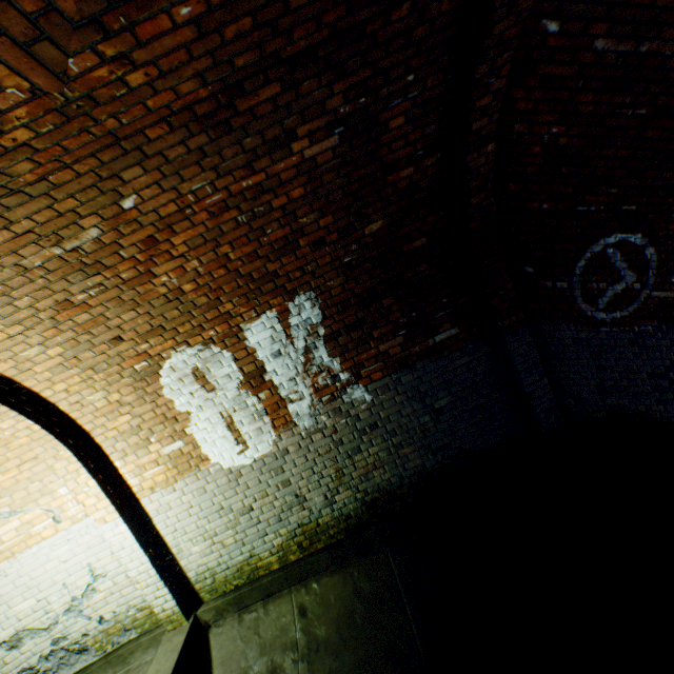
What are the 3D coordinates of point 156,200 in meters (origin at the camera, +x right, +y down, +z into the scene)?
(-1.29, -0.98, 2.42)

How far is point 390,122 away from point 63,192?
231 centimetres

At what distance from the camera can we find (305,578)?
4141 millimetres

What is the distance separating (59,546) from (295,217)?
4.67 m

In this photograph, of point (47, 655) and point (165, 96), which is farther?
point (47, 655)

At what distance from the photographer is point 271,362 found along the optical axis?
3789 millimetres

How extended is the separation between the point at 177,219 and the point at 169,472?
2.94m

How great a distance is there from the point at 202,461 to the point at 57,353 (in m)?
1.86

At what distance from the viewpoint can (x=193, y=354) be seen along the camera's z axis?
3596mm

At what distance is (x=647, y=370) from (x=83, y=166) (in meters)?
5.86

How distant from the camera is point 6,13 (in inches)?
41.0

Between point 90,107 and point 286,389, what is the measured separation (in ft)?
9.60

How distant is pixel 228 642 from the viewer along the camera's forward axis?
154 inches

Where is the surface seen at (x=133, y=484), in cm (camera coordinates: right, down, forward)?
(-240, 174, 396)

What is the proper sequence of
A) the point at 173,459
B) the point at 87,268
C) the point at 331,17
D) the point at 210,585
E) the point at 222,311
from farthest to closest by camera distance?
the point at 210,585
the point at 173,459
the point at 222,311
the point at 87,268
the point at 331,17

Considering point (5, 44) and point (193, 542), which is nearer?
point (5, 44)

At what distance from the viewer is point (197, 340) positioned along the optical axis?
3529mm

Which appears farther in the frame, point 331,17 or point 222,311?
point 222,311

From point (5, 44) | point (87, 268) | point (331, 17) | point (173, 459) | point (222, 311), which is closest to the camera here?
point (5, 44)

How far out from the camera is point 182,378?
3.70 m

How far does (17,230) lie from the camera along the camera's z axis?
2.18 m

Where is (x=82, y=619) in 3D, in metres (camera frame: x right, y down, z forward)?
(-3.08, 3.42, 4.08)

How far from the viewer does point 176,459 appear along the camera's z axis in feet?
12.9
